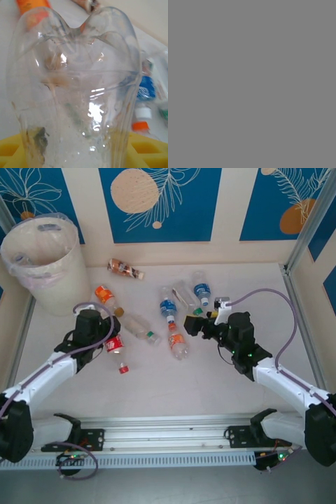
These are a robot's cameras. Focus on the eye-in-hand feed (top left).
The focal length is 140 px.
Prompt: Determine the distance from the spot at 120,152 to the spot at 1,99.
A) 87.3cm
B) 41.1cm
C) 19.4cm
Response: C

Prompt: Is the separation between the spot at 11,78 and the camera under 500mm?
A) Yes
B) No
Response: A

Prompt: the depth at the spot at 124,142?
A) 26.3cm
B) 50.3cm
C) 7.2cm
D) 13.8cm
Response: C

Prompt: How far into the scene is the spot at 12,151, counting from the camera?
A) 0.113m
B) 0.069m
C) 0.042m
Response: B

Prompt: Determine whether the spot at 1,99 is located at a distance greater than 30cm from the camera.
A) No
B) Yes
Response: A

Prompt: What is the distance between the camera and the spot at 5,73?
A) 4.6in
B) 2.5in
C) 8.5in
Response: C

